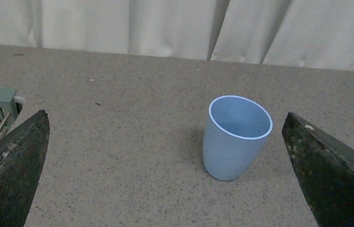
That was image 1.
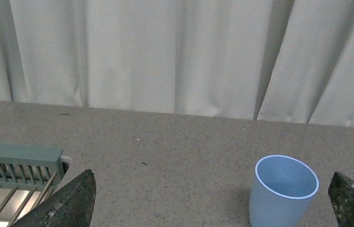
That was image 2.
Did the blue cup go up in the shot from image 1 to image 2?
no

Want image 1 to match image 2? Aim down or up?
up

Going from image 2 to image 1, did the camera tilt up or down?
down

